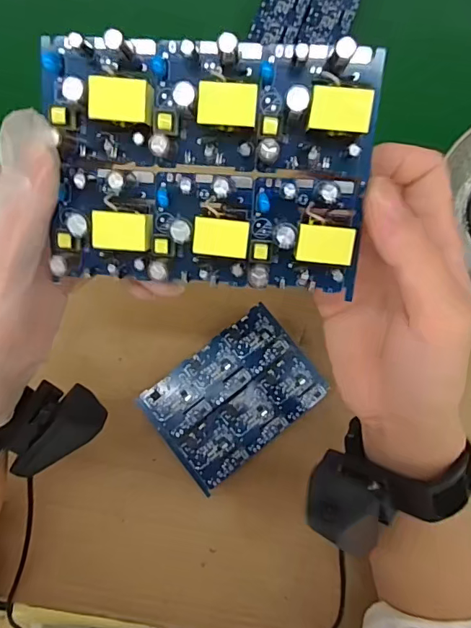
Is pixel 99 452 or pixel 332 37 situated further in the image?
pixel 332 37

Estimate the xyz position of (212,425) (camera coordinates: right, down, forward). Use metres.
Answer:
(-0.019, 0.092, 0.371)

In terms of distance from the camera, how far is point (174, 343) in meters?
0.42

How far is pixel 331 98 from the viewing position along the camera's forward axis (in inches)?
6.64

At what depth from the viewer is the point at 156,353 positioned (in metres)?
0.41

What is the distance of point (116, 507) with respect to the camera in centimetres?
37.0

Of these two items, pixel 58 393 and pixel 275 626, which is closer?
pixel 58 393

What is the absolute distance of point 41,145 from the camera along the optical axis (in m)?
0.17

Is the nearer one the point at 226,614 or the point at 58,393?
the point at 58,393

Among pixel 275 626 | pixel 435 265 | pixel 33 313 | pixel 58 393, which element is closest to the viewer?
pixel 435 265

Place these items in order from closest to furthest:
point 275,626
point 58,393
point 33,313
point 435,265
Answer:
point 435,265, point 33,313, point 58,393, point 275,626

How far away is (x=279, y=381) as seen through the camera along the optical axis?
0.38 metres

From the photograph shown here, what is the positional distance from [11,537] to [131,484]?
10.1 centimetres

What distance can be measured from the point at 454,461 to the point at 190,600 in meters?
0.26

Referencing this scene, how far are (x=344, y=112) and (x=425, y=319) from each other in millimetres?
82

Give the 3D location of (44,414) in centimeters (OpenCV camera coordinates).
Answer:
(-11.3, 5.9, 26.2)

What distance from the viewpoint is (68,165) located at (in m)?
0.19

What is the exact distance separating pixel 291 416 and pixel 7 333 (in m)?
0.25

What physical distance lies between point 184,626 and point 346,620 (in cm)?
12.8

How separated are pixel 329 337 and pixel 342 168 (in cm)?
8.4

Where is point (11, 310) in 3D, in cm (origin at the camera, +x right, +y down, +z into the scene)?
(-9.2, -0.1, 18.4)

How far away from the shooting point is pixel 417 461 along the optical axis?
22.0 centimetres

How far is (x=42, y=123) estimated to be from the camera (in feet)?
0.55
